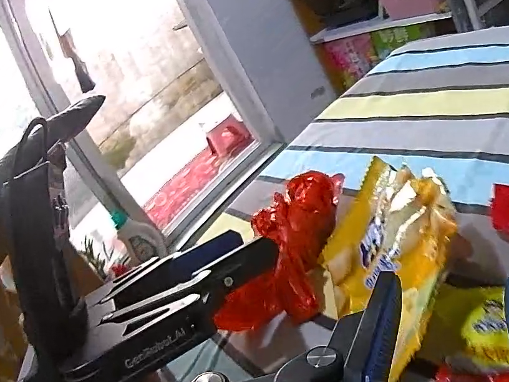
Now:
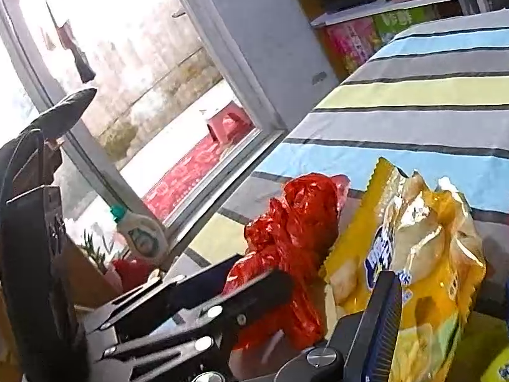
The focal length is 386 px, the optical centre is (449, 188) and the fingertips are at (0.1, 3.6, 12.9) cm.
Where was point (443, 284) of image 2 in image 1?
[426, 253]
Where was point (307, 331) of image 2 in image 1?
[305, 304]
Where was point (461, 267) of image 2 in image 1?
[439, 231]
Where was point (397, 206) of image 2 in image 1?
[388, 195]
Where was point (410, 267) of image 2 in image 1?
[399, 242]
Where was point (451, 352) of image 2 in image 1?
[430, 306]
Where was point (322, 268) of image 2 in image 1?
[321, 256]
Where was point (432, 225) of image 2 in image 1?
[417, 207]
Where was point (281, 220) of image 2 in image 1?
[283, 210]
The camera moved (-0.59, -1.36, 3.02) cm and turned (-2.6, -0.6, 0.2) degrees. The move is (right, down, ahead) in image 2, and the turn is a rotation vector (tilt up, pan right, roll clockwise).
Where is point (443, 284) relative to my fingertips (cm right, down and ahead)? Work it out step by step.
Match in image 1: (426, 253)
Lens distortion: small
With the camera's turn undone = (426, 253) rotated by (2.6, 0.6, -0.2) degrees = (430, 235)
Disparity in y = 235 − 284 = -49 px
Pixels from centre = 235 − 188 = 47 px
Depth = (focal length × move down − pixels from centre × move ahead) ÷ disparity = (386 × (-1.36) − 47 × 3.02) ÷ (-49) = (-524.96 − 141.94) ÷ (-49) = -666.9 ÷ (-49) = 13.6 cm
Right of the camera = (x − centre x) × depth ÷ focal length = (443 − 449) × 13.6 ÷ 386 = -0.2 cm
Down from the camera = (y − centre y) × depth ÷ focal length = (284 − 188) × 13.6 ÷ 386 = 3.4 cm
From the fingertips = (right, down, depth) − fingertips = (-0.2, 3.4, 13.6) − (0.1, 3.6, 12.9) = (-0.3, -0.2, 0.7) cm
Between the fingers? maybe
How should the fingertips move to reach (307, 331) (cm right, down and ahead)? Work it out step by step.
Match in image 1: (305, 304)
Lens distortion: large, but it has little effect on this depth
With the camera's turn undone = (305, 304) rotated by (2.6, 0.6, -0.2) degrees = (312, 285)
Disparity in y = 285 − 331 = -46 px
Pixels from centre = 285 − 188 = 97 px
Depth = (focal length × move down − pixels from centre × move ahead) ÷ disparity = (386 × (-1.36) − 97 × 3.02) ÷ (-46) = (-524.96 − 292.94) ÷ (-46) = -817.9 ÷ (-46) = 17.8 cm
Right of the camera ≈ -7.2 cm
Down from the camera ≈ 7.3 cm
From the fingertips = (right, down, depth) − fingertips = (-7.2, 7.3, 17.8) − (0.1, 3.6, 12.9) = (-7.3, 3.7, 4.9) cm
Between the fingers? no
